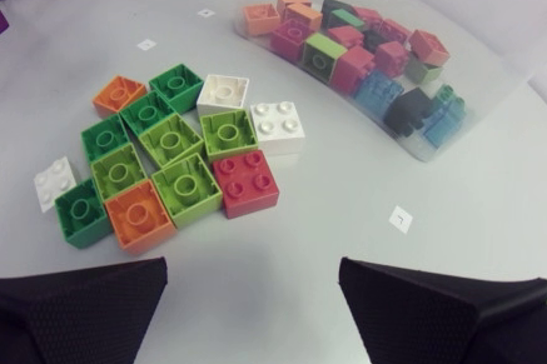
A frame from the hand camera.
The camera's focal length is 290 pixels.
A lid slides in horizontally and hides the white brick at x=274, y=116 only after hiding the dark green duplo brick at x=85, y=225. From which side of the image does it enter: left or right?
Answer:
left
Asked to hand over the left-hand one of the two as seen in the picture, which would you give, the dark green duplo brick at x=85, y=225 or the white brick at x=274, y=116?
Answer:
the dark green duplo brick
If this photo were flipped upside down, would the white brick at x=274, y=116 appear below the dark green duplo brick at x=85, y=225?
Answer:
yes
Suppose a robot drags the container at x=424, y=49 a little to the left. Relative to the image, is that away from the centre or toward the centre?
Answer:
toward the centre
